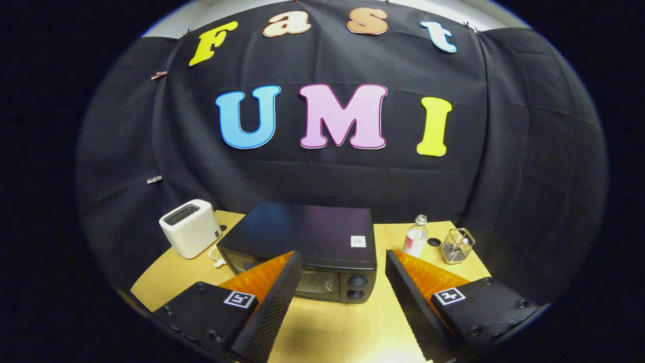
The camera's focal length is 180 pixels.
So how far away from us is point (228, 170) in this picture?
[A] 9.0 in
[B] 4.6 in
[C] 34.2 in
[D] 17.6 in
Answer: [C]
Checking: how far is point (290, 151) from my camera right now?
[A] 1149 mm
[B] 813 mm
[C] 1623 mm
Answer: [B]
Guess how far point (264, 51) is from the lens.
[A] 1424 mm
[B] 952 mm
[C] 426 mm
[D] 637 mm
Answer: [D]
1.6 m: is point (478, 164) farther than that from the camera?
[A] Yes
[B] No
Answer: [B]
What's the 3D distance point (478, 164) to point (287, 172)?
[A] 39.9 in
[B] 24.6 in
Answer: [A]
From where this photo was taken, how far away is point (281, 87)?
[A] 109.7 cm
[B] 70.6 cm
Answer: [B]
